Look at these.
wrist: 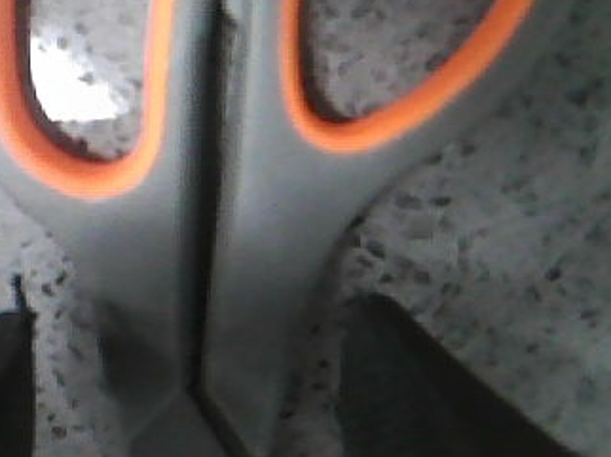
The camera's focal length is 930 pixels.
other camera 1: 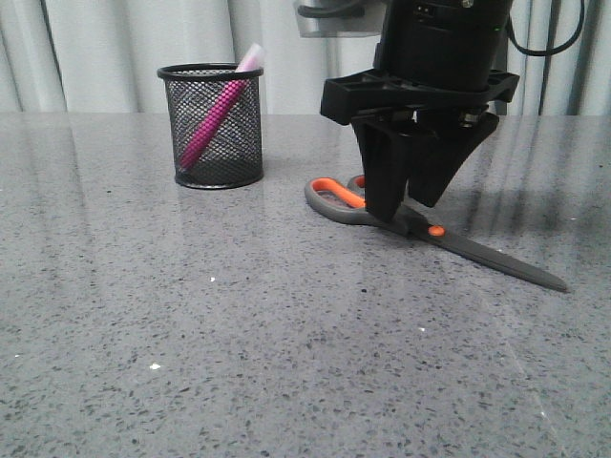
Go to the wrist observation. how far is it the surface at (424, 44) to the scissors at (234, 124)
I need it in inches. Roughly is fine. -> 1
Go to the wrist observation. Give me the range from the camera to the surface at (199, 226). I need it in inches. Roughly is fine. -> 5
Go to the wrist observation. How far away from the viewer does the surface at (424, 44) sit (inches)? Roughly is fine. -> 5
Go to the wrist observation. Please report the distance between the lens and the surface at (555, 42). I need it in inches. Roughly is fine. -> 5
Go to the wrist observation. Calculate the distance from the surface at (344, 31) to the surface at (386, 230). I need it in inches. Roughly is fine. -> 1
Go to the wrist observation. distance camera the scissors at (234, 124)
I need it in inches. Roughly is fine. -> 5
